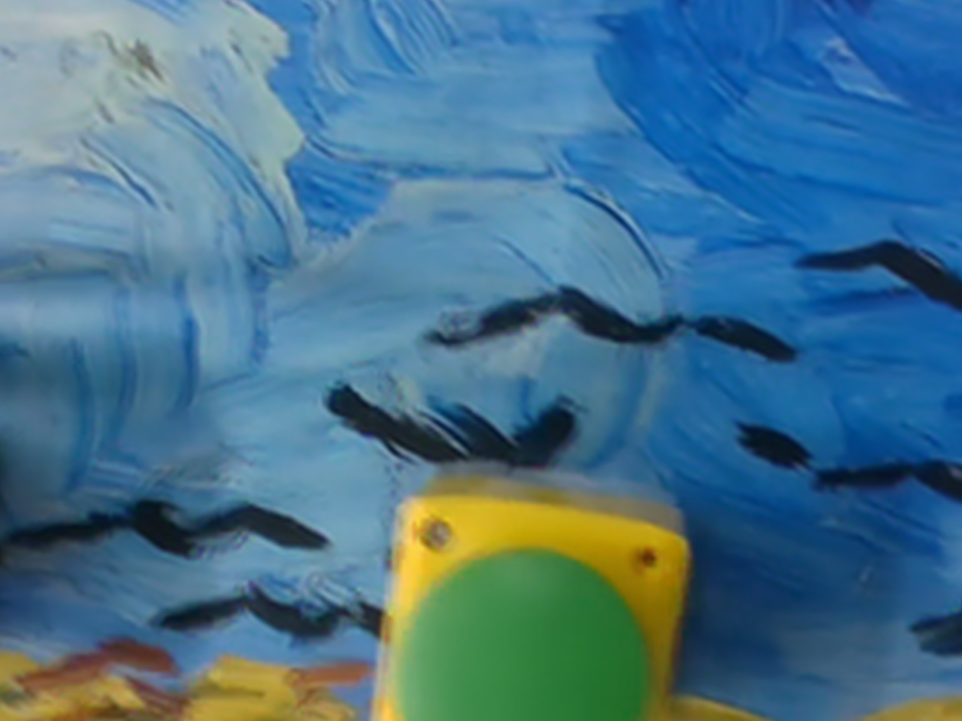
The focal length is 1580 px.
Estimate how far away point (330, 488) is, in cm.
44.8
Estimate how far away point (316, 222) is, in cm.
44.0
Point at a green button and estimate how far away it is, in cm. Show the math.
Position in the image: (522, 663)
Opposite edges: (400, 716), (642, 635)
Size in pixels = sqrt((642 - 400)**2 + (716 - 635)**2) = 255 px
True size ~ 5.9 cm
Distance = focal length * true size / size in pixels = 1580 * 5.9 / 255 = 36.6 cm
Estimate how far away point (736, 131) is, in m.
0.43
